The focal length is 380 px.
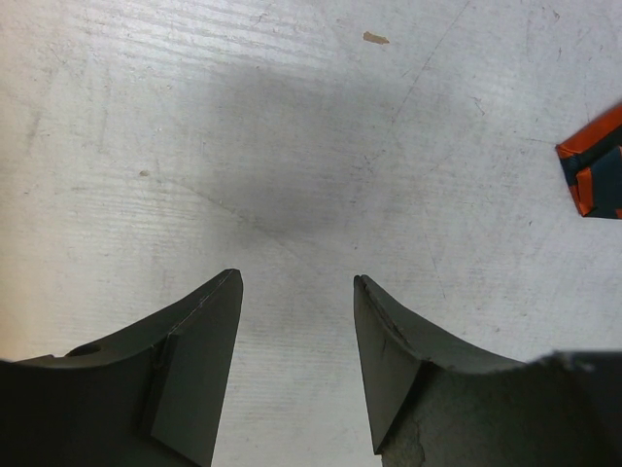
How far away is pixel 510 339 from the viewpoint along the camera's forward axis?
0.838ft

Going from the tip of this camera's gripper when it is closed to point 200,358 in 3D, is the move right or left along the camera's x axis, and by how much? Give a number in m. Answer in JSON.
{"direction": "left", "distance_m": 0.023}

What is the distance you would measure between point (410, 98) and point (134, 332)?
16.1 centimetres

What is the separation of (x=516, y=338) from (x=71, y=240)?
0.899ft

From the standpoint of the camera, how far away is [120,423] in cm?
6.0

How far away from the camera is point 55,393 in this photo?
1.85 inches

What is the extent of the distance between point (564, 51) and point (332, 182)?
133 mm

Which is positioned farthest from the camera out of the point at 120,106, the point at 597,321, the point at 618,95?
the point at 597,321

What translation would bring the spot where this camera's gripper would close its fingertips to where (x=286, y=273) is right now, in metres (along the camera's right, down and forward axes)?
(-0.008, 0.003, 0.061)

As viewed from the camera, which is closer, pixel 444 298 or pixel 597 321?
pixel 444 298

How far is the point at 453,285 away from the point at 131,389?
0.675ft

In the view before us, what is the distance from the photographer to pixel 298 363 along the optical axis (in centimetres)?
23.4

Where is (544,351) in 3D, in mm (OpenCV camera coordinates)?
(165, 80, 265)

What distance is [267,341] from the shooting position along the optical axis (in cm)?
22.5

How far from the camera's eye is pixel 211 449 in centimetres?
11.3

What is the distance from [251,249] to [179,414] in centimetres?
12.2

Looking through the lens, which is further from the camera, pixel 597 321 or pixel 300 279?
pixel 597 321

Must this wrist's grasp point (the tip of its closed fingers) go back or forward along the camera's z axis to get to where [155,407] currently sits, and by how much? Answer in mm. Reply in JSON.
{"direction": "back", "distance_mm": 78}

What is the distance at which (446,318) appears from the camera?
240 millimetres

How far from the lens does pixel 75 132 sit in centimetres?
16.8

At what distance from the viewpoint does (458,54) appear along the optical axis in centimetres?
18.2

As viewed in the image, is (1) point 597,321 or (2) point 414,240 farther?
(1) point 597,321

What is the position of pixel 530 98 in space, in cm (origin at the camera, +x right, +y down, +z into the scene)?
(11.4, -7.2, 19.5)

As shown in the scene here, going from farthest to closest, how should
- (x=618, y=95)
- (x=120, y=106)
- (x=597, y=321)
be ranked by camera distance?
1. (x=597, y=321)
2. (x=618, y=95)
3. (x=120, y=106)

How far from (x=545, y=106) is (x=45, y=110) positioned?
9.49 inches

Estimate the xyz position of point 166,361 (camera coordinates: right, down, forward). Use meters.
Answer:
(-0.029, 0.025, 0.077)

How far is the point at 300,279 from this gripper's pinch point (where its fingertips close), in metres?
0.064
